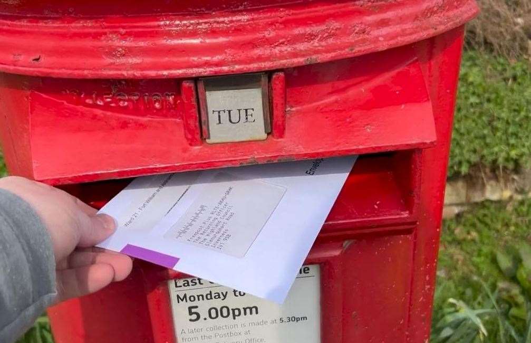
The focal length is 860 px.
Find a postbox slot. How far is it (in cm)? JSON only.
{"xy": [354, 205], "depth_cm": 64.6}
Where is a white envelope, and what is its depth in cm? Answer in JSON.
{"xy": [230, 220], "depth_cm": 60.7}
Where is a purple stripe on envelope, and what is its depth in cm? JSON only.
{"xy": [150, 256], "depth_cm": 57.9}
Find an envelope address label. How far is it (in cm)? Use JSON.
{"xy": [227, 214], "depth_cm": 61.0}
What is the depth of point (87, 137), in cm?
57.9
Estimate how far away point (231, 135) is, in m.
0.58
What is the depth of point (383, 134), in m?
0.58
